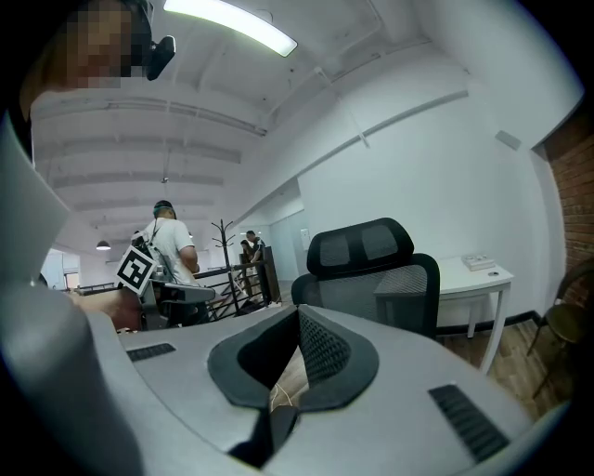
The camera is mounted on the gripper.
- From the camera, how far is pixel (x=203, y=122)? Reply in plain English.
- The distance from the camera to pixel (x=203, y=122) comes out to 1.83 m.
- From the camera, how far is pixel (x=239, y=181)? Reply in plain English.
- The distance from the camera to pixel (x=239, y=181) comes out to 3.17 m.
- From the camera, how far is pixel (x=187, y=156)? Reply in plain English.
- The distance from the camera to pixel (x=187, y=156) comes out to 2.48 m.
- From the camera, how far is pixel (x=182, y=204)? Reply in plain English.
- The distance from the camera to pixel (x=182, y=204) comes out to 4.04 m.
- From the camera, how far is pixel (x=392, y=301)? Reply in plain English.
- The distance from the camera to pixel (x=392, y=301) comes out to 0.40 m.
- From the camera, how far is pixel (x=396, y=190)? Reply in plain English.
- The distance from the camera to pixel (x=396, y=190) comes out to 1.11 m.
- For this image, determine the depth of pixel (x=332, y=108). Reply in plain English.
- In camera coordinates, pixel (x=332, y=108) has a depth of 1.40 m.
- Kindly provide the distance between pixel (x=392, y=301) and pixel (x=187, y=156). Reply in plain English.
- Going straight from pixel (x=392, y=301) to pixel (x=187, y=156) covers 4.16 m.
